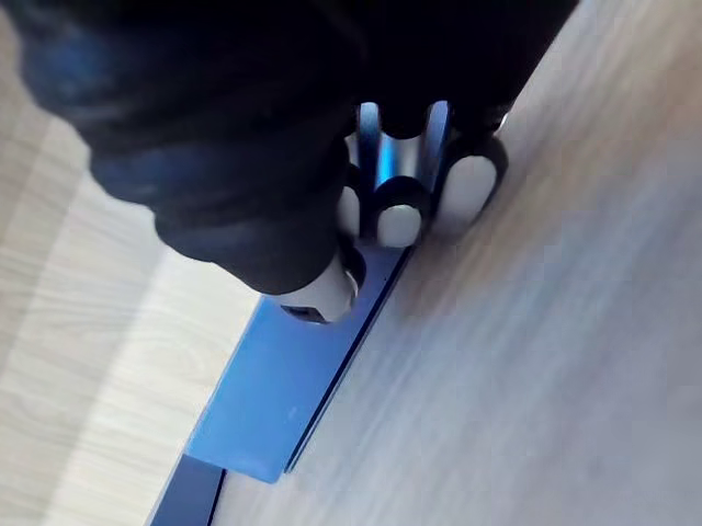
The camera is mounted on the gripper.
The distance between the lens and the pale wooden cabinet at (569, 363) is 81 millimeters.
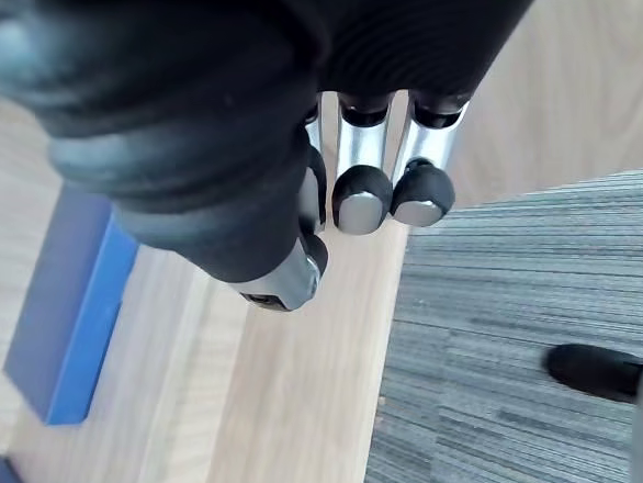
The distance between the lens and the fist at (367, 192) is 111 millimeters.
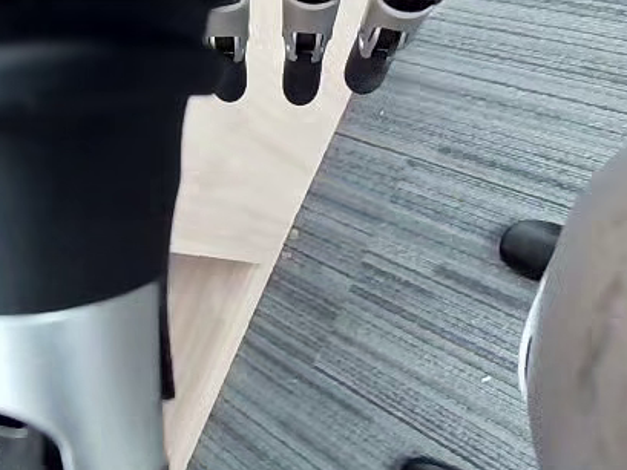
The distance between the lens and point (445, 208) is 620 millimeters.
